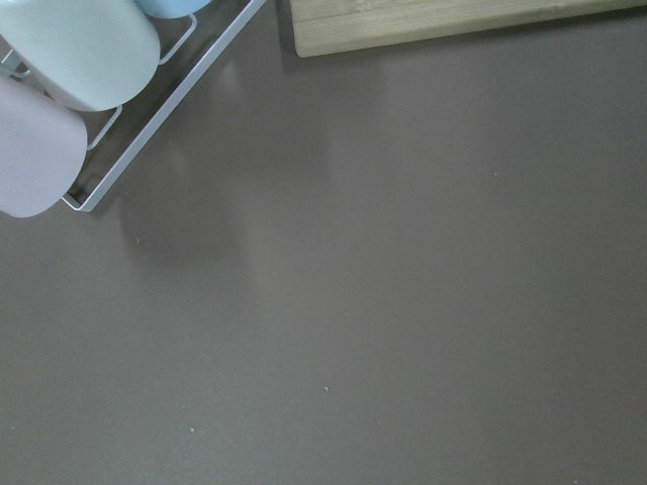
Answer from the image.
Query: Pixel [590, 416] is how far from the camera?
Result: About 0.336 m.
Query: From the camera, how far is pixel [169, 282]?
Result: About 0.371 m.
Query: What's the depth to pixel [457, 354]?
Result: About 0.346 m.
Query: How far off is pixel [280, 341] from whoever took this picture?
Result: About 0.361 m.
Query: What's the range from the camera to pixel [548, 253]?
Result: About 0.340 m.
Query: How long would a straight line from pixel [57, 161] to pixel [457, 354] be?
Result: About 0.292 m.
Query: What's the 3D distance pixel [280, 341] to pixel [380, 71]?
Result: About 0.218 m.
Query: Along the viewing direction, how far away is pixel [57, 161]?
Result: About 0.267 m.
